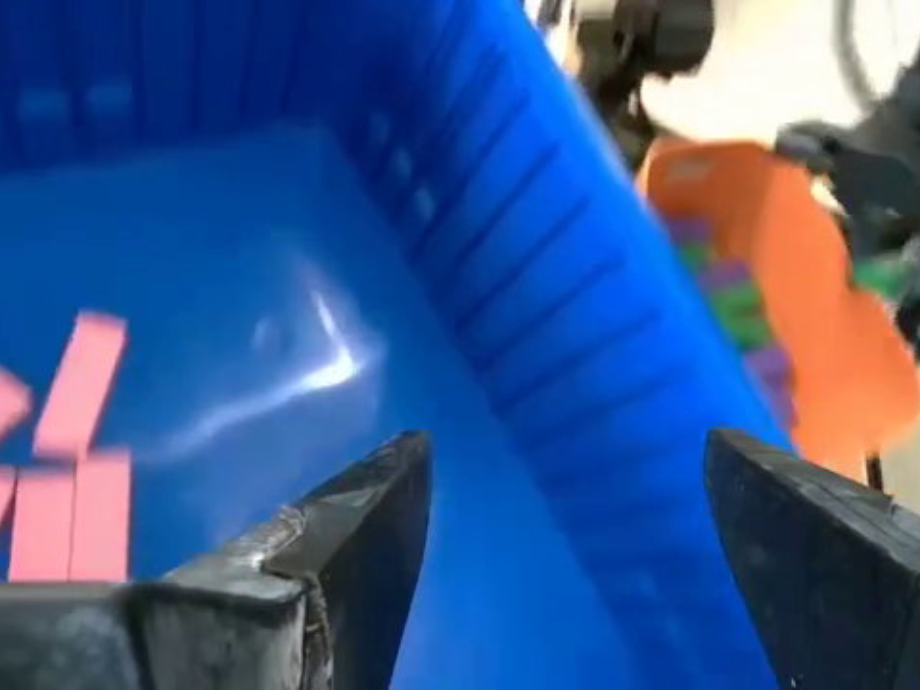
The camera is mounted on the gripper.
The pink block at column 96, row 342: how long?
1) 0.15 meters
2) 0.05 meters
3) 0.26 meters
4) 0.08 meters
4
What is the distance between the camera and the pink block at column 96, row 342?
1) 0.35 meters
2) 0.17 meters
1
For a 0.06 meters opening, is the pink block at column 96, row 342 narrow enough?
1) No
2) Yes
2
